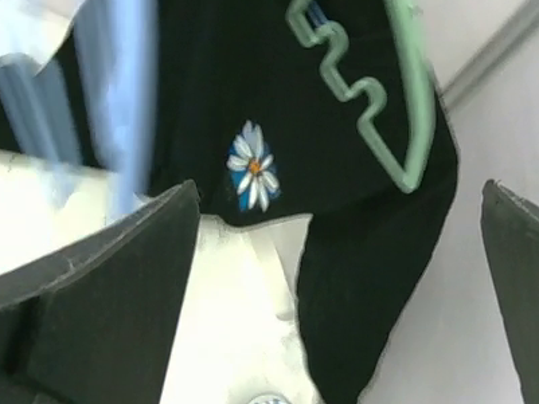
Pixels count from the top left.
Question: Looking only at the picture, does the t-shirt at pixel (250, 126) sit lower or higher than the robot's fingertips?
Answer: Higher.

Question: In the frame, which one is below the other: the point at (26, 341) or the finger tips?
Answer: The point at (26, 341).

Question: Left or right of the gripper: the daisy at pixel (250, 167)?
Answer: Left.

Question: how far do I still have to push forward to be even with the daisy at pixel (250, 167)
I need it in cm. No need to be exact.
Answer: 22 cm.

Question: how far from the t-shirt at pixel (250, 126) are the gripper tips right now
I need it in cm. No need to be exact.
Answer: 36 cm.

